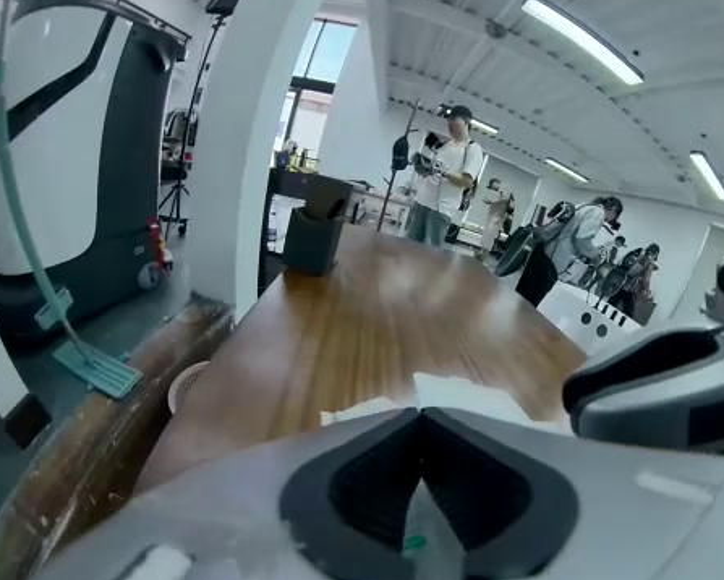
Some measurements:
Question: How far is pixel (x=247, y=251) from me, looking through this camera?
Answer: About 100.0 centimeters

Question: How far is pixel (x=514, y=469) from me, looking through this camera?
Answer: About 5.5 centimeters

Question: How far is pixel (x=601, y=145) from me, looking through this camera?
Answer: About 221.3 centimeters

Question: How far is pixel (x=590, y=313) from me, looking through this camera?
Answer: About 143.4 centimeters

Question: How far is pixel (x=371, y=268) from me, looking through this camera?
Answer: About 52.2 centimeters

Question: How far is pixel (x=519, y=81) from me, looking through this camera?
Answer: About 206.3 centimeters

